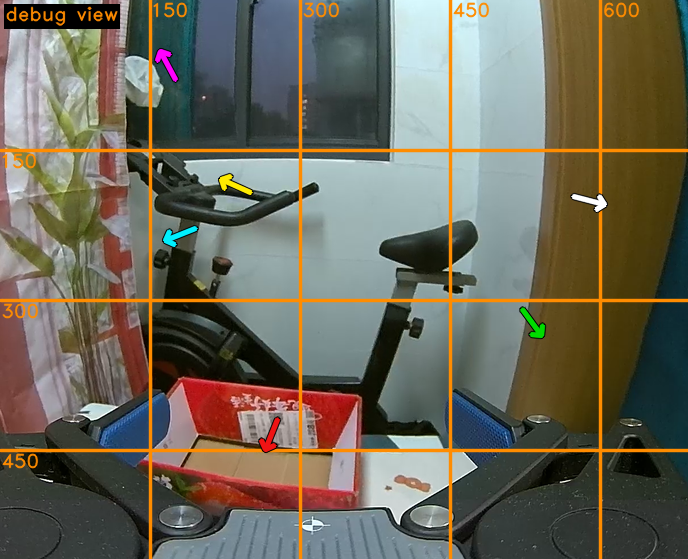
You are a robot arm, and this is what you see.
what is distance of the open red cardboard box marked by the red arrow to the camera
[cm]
67
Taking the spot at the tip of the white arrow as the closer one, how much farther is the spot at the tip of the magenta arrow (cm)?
73
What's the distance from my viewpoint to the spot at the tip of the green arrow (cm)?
71
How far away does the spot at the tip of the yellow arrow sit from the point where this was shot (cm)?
129
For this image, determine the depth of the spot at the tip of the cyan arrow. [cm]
133
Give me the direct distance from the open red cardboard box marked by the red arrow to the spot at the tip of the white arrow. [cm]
73
